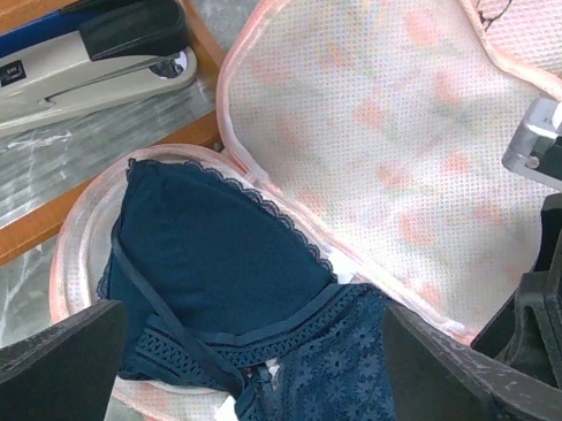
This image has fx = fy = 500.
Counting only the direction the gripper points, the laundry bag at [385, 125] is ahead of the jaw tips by 207 millimeters.
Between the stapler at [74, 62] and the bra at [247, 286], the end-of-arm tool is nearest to the bra.
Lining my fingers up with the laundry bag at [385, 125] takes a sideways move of 82 millimeters right.
